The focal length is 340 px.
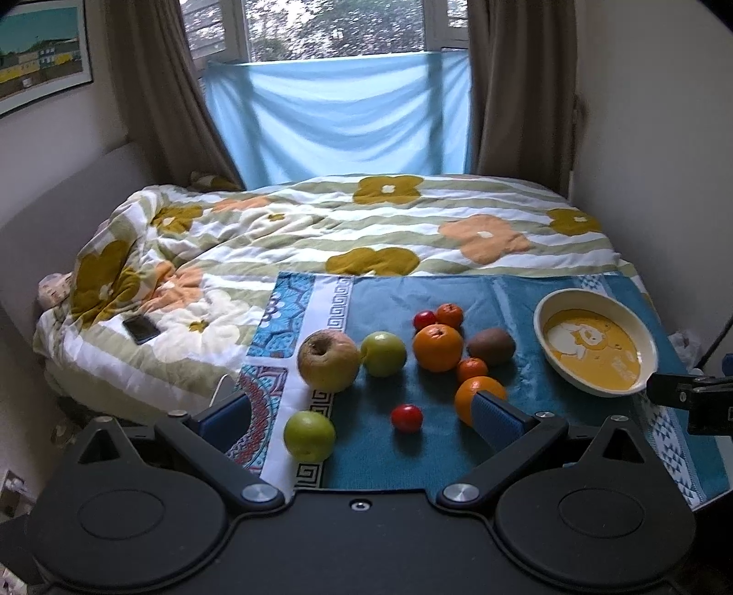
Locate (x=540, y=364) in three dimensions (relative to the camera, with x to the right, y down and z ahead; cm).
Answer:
(23.1, 6.1, 39.6)

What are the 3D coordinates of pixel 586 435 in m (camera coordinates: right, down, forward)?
(0.068, 0.035, 0.082)

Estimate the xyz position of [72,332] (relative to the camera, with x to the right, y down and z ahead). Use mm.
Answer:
(-870, 46, 756)

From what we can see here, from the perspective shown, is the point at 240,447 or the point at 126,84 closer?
the point at 240,447

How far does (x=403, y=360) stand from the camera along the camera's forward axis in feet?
1.30

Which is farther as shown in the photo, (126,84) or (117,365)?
(126,84)

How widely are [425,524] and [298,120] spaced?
1.80 metres

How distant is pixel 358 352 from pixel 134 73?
72.04 inches

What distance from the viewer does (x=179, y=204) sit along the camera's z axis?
1.28m

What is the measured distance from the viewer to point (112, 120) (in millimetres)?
1145

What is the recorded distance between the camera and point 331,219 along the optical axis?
1161mm

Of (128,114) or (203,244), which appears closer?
(203,244)

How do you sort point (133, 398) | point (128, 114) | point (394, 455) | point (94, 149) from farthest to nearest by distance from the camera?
point (128, 114), point (94, 149), point (133, 398), point (394, 455)

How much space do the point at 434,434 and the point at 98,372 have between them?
83.0 centimetres

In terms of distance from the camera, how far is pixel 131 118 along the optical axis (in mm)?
1237

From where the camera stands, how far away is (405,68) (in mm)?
1309

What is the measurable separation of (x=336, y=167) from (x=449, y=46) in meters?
0.88

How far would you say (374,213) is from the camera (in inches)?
45.83

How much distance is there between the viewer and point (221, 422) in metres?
0.11

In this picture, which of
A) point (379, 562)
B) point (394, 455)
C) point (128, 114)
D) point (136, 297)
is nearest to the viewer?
point (379, 562)

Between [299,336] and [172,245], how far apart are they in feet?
2.77

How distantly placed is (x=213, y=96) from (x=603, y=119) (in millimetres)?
1838

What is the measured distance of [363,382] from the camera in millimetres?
409
